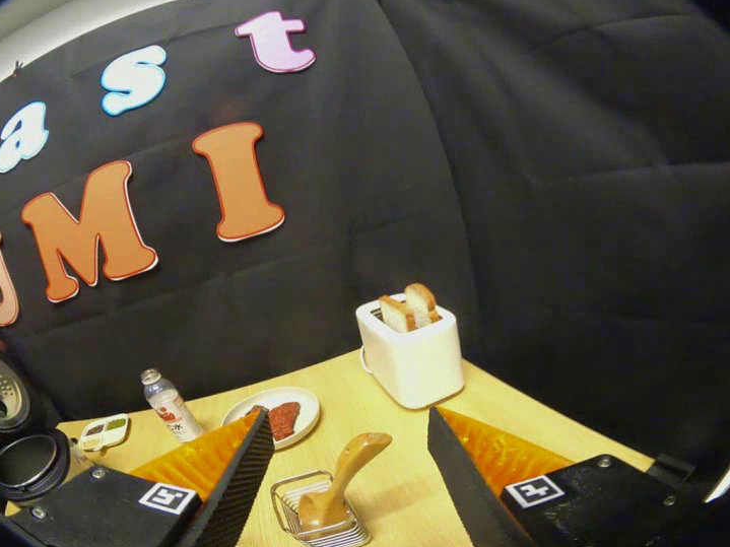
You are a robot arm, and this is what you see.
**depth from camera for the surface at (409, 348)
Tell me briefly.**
Maybe 41.3 centimetres.

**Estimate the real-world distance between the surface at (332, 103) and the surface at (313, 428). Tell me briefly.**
Approximately 76.2 centimetres.

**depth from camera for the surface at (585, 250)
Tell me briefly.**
I'd estimate 52.4 centimetres.

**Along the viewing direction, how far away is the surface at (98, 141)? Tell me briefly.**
Around 49.2 centimetres.

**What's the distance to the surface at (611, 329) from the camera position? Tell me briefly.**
I'd estimate 49.9 centimetres.

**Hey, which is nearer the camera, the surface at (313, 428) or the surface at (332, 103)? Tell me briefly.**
Looks like the surface at (313, 428).

